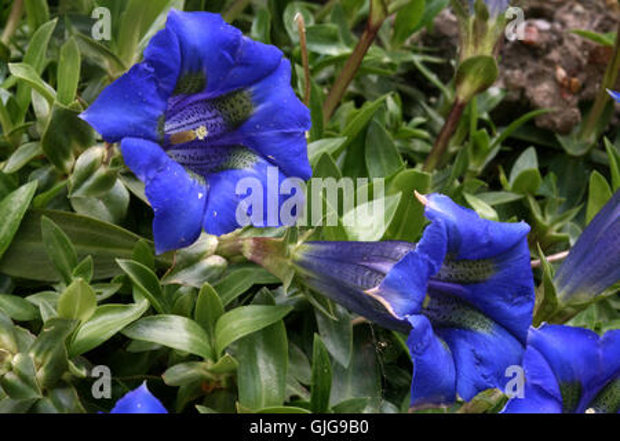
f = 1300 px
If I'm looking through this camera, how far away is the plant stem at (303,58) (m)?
0.282 meters.
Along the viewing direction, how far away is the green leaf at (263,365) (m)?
0.254 meters.
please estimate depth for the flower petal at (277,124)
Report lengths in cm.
25.9 centimeters.
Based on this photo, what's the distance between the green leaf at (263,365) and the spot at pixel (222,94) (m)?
0.055 meters.
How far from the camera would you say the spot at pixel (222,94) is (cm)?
26.1 centimeters.
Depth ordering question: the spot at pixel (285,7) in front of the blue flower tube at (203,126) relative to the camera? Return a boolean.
False
